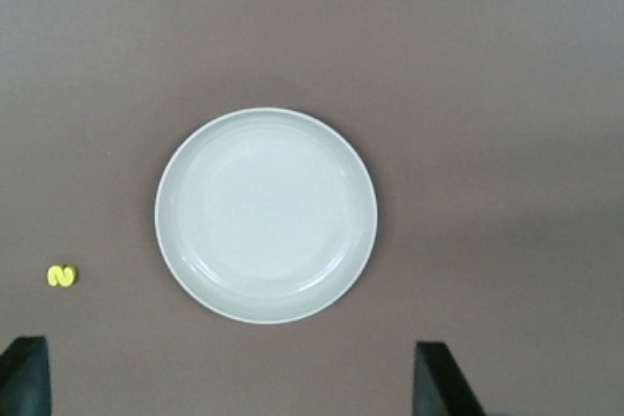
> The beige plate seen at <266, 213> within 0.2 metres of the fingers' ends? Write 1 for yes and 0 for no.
0
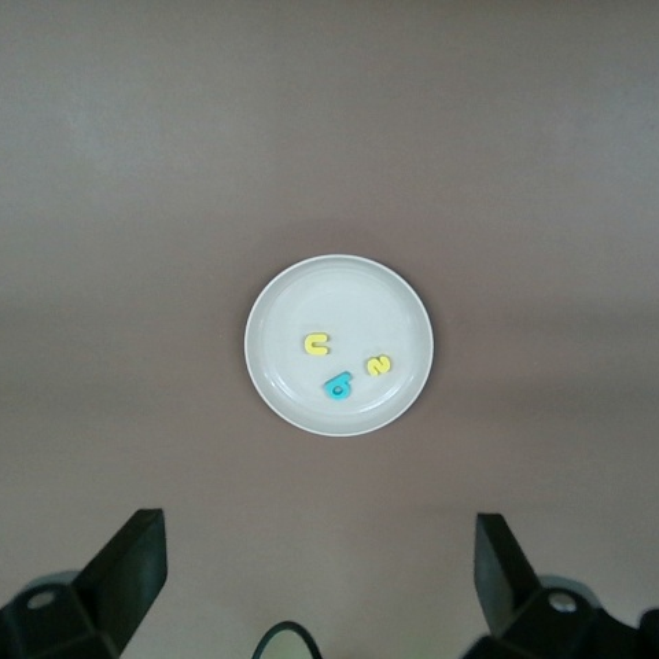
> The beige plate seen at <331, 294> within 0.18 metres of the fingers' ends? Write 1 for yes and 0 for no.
0
